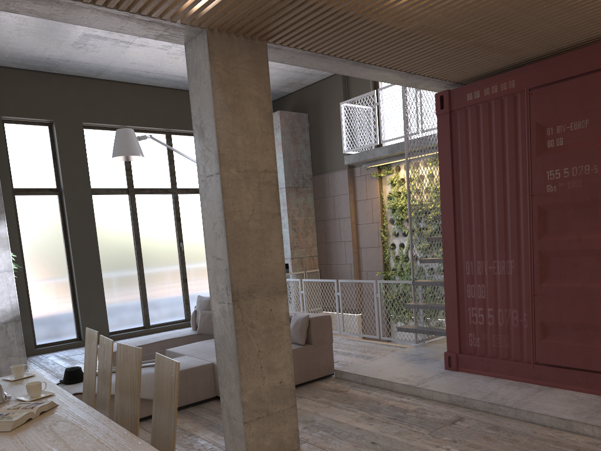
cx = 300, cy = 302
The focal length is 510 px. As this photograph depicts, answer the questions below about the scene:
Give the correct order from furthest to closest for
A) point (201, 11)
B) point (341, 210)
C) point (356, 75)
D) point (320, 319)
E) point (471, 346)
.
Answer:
point (341, 210), point (320, 319), point (471, 346), point (356, 75), point (201, 11)

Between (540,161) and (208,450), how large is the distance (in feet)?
13.3

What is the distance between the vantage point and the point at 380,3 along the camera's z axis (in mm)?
3425

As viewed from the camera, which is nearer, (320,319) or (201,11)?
(201,11)

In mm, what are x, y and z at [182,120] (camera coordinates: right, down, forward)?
(-2542, -3951, 11118)

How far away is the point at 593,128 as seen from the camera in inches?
177

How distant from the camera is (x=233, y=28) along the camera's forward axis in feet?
11.9

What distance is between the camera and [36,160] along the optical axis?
31.3 feet

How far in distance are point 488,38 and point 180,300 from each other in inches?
341

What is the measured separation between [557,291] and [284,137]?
7.81 m

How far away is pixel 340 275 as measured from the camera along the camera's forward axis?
11535 mm

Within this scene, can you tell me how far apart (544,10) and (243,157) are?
246 cm

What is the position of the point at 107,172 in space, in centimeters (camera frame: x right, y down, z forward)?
(-388, -262, 1037)

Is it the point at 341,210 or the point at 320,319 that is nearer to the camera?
the point at 320,319

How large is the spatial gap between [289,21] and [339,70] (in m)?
1.25

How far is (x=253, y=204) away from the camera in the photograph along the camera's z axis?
3.93m

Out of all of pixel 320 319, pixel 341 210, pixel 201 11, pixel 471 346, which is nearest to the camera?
pixel 201 11

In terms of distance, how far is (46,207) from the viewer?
9.69m

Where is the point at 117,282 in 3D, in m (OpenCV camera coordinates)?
(-3.76, -0.42, 10.59)

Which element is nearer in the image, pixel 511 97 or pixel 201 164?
pixel 201 164

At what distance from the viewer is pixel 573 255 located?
4.76m

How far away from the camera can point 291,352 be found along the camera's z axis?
4.23m

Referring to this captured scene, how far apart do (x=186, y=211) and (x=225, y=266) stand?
8087 mm
